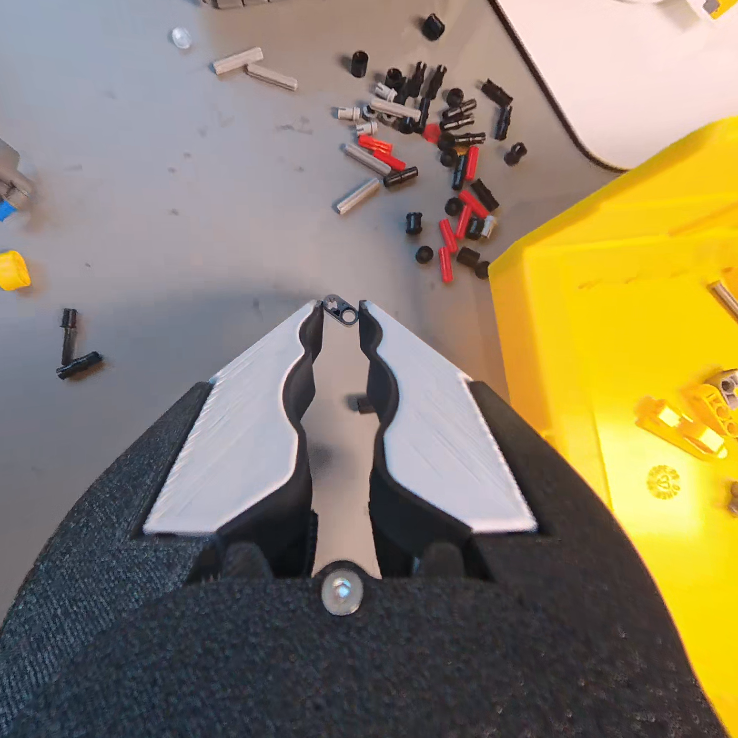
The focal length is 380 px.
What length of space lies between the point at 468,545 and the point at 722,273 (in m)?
0.209

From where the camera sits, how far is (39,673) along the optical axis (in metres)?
0.048

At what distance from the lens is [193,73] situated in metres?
0.165

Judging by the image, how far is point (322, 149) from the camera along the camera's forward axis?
0.172 meters

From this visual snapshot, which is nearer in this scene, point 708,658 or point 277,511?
point 277,511

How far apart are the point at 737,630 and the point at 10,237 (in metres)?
0.356

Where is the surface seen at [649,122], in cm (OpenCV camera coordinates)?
(13.7, -12.2, 19.0)

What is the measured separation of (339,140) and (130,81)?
9.9cm

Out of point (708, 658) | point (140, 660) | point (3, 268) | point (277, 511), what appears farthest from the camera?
point (708, 658)

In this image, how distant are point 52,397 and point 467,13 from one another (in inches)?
10.38

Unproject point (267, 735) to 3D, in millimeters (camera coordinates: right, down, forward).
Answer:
(-11, 38, 42)

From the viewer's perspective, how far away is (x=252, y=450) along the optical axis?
7.7 centimetres

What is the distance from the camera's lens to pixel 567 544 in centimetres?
6.6

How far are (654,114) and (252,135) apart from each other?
0.645ft

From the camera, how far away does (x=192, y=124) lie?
0.164 m

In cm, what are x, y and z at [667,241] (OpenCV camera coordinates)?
(10.1, -4.4, 13.6)

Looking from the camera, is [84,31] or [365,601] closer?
[365,601]

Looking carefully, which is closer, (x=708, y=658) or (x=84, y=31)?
(x=84, y=31)

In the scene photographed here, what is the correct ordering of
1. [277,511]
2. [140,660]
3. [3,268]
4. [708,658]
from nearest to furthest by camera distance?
[140,660] < [277,511] < [3,268] < [708,658]

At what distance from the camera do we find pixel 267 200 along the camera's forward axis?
168 millimetres

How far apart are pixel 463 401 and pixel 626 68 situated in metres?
0.213

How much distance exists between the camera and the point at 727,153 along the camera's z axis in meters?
0.085

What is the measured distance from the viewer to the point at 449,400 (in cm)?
9.1
